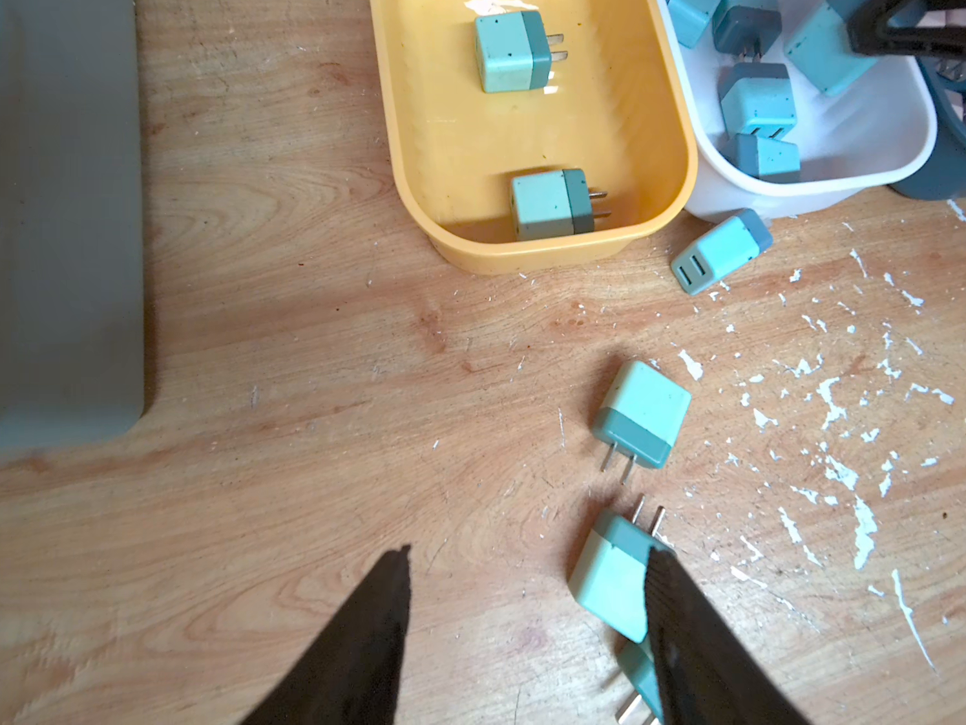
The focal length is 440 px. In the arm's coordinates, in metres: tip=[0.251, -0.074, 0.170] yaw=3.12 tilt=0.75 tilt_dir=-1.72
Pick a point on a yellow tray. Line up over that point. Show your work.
Yellow tray: at (565, 116)
Going straight down, the gripper lands at: (490, 500)
Gap right in the picture: about 0.049 m
Gap up in the picture: about 0.239 m
Picture right, in the arm's axes = (cos(yaw), sin(yaw)) = (cos(3.12), sin(3.12)) = (-1.000, 0.022)
Picture up, in the arm's axes = (-sin(yaw), cos(yaw)) = (-0.022, -1.000)
Move = gap right * picture right + gap up * picture up = 0.049 * (-1.000, 0.022) + 0.239 * (-0.022, -1.000) = (-0.054, -0.238) m
Target = tip + move = (0.251, -0.074) + (-0.054, -0.238) = (0.197, -0.312) m
Distance to move = sqrt((-0.054)^2 + (-0.238)^2) = 0.244 m
Lined up to begin with (within 0.02 m)? 0.244 >= 0.02, so no
